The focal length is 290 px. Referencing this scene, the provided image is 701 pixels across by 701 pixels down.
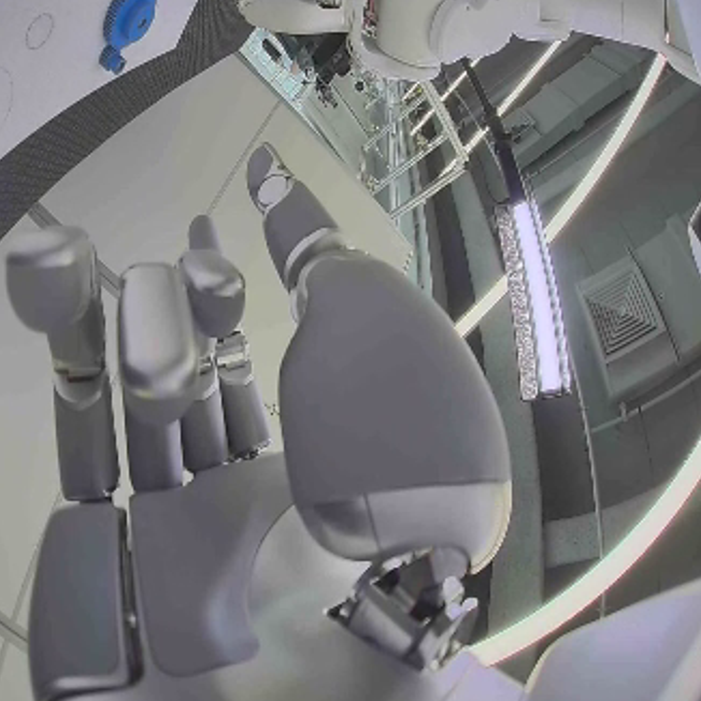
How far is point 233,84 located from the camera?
3.291ft

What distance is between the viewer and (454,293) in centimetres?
269.3

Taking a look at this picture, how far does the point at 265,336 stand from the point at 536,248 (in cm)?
126.6

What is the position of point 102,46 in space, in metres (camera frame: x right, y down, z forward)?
(-0.214, -0.217, 0.131)

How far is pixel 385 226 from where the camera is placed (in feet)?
5.780

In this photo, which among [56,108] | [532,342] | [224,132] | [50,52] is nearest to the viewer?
[50,52]

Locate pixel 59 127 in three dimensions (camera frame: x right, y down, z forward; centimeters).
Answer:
(-28.5, -17.2, 15.2)

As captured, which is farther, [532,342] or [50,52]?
[532,342]

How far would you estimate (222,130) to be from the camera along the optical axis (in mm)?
1072

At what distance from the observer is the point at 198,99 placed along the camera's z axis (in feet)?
3.128

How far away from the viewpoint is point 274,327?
1512 mm

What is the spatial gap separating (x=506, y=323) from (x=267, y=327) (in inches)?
75.87

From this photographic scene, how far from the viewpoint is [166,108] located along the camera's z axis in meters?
0.875

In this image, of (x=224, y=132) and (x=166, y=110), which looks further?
(x=224, y=132)

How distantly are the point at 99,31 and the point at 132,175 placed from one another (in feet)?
3.450

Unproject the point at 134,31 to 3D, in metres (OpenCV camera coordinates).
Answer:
(-0.182, -0.227, 0.140)

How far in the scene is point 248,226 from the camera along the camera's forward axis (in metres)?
1.293

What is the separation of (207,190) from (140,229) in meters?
0.344

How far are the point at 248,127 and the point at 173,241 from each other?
573mm

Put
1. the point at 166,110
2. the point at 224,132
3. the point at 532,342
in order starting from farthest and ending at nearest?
the point at 224,132 > the point at 166,110 > the point at 532,342

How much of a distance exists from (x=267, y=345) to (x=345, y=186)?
82.8 cm

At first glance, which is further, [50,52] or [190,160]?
[190,160]

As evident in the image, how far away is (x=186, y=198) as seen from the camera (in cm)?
106.2
